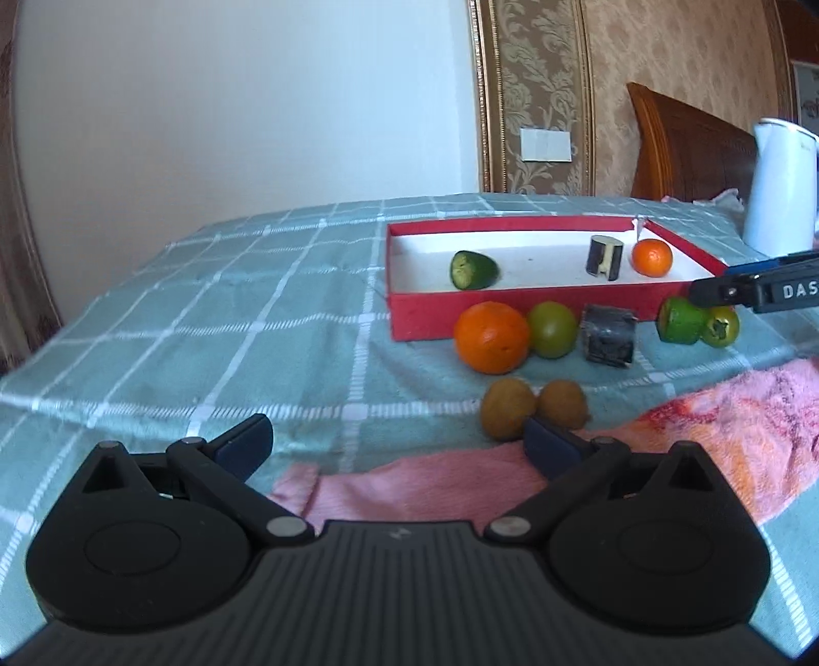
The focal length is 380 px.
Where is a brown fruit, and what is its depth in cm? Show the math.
Location: (507, 403)
Endpoints: (491, 437), (521, 380)
Span in the image = sqrt((521 - 491)^2 + (437 - 380)^2) = 64 px
Real span ≈ 2.8 cm
Depth = focal length * real span / span in the image = 380 * 2.8 / 64 = 16.6 cm
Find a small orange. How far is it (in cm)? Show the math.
Location: (490, 336)
Endpoints: (454, 337), (529, 337)
Span in the image = 529 - 454 = 75 px
Real span ≈ 4.2 cm
Depth = focal length * real span / span in the image = 380 * 4.2 / 75 = 21.3 cm
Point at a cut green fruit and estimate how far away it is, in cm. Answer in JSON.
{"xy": [470, 269], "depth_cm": 28.9}
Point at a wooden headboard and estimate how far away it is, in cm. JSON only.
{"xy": [692, 153], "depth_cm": 99.6}
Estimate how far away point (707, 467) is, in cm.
6.7
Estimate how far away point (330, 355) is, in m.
0.241
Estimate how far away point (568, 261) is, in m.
0.354
